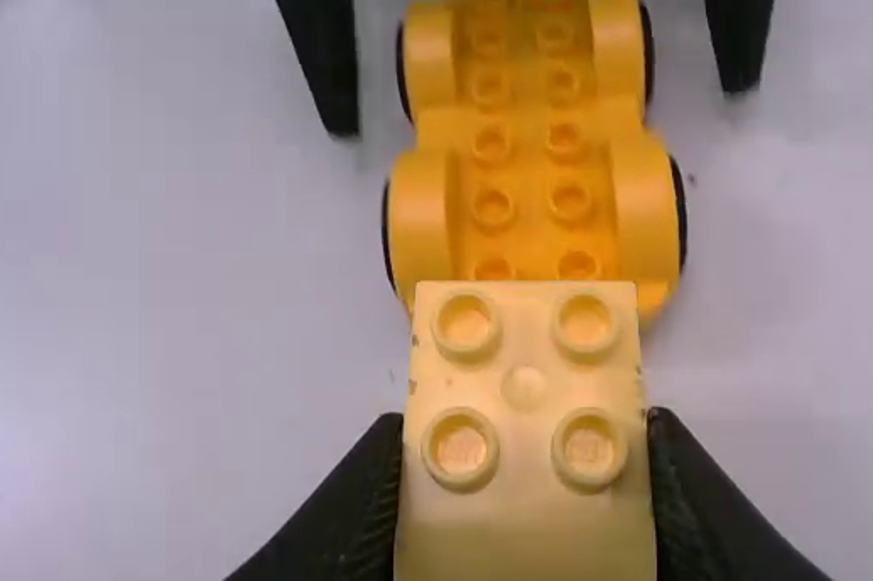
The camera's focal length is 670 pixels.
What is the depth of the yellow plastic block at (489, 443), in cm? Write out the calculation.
Actual size ≈ 3.1 cm
Edges: (404, 443), (645, 443)
Size in the image = 645 - 404 = 241 px
Depth = focal length · actual size / size in the image = 670 · 3.1 / 241 = 8.6 cm
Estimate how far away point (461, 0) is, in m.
0.165
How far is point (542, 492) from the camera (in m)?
0.082
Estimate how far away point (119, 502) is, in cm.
13.3
